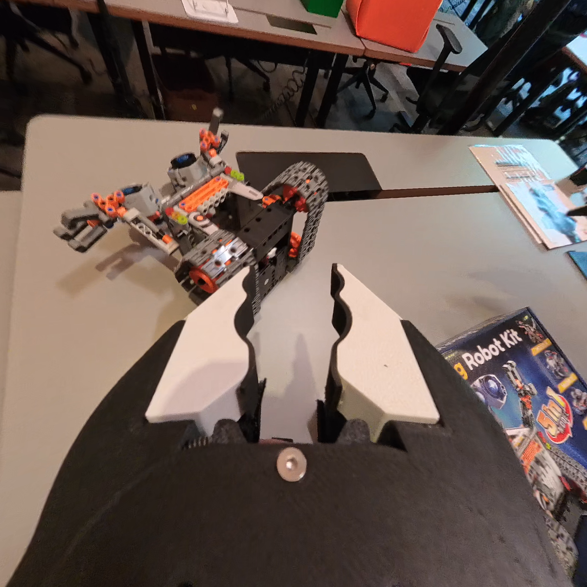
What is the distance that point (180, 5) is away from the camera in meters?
1.067

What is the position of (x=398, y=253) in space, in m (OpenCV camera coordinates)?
(0.174, -0.066, 0.407)

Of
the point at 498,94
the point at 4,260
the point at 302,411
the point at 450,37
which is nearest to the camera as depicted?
the point at 302,411

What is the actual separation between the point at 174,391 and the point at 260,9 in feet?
6.111

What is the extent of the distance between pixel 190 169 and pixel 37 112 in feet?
7.001

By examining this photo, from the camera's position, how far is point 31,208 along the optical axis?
294 mm

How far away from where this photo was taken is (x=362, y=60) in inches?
97.20

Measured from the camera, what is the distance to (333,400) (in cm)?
7.5

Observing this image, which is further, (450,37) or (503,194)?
(450,37)

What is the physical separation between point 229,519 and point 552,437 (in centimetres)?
39.1

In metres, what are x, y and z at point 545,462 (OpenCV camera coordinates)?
(0.262, 0.175, 0.256)

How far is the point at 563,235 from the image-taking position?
53.5cm

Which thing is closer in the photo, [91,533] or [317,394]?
[91,533]

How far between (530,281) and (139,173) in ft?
2.237

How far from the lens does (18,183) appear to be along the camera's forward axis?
4.212 ft

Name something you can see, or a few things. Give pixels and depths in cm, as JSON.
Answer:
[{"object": "grey table", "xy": [413, 254], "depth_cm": 41.4}, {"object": "blue kit box", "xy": [524, 397], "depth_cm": 28.2}]

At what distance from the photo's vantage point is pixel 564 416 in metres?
0.284

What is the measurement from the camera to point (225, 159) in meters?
0.398
